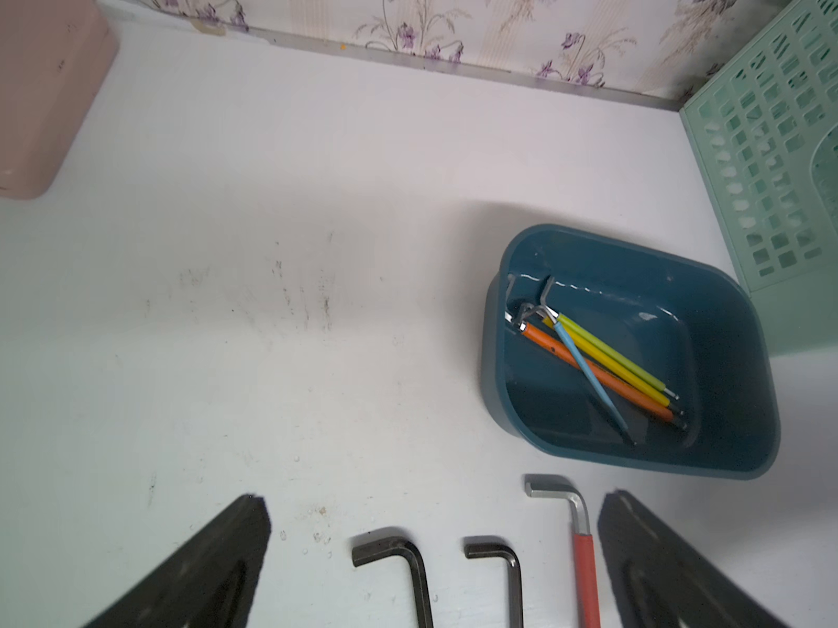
Question: Measured only along the gripper's pointing direction, how far away from the fingertips is the pink case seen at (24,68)? Report lengths in cm. Format: JSON
Answer: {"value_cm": 24}

Question: What lateral correction lines the TCP up with the pink case? Report lengths in cm. Format: JSON Count left as positive.
Answer: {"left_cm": 30}

Question: Does the robot need to move its hand up or down, as its camera sees things, to point at the pink case? Format: JSON
Answer: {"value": "up"}

